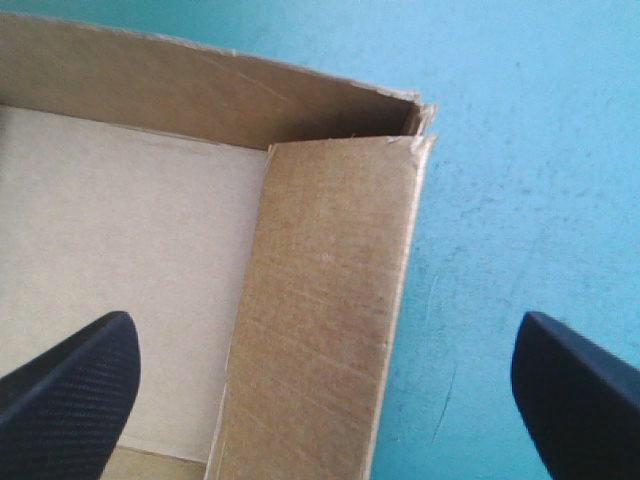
What is the depth value of the point at (161, 280)? approx. 281mm
does the point at (85, 445) exceed 200mm in distance from the camera no
I'd like the distance from the camera to the point at (103, 386). approx. 104mm
